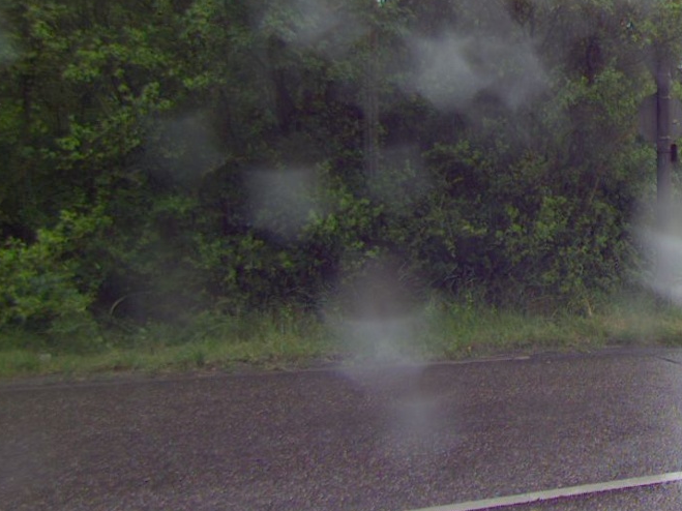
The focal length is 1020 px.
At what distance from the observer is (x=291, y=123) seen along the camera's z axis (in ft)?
37.4

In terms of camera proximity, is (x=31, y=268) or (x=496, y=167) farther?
(x=496, y=167)

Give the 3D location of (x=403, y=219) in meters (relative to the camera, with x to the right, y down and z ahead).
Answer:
(0.67, -0.36, 10.87)

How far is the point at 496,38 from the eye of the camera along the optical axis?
1122cm

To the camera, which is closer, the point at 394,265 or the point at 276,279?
the point at 394,265

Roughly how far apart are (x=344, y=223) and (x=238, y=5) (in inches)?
92.4

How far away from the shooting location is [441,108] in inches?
459

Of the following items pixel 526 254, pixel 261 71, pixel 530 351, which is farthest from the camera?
pixel 261 71

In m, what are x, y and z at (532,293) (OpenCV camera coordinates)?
(2.13, 0.41, 11.31)

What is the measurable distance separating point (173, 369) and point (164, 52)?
12.7 ft

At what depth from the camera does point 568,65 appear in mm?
11630

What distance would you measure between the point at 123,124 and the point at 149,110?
108cm

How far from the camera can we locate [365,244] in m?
12.0

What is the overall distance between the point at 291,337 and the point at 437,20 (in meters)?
4.55

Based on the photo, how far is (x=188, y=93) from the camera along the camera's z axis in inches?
408

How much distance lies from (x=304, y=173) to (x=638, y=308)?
385 cm

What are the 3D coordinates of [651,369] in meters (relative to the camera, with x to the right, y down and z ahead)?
(3.27, 1.19, 10.51)

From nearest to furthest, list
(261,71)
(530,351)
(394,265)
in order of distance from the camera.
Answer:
(530,351) < (394,265) < (261,71)

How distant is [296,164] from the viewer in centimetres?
1159

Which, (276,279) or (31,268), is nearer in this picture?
(31,268)

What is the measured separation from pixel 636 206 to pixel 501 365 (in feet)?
11.0

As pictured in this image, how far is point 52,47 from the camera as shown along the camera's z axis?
10217mm

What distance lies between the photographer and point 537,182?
1279cm
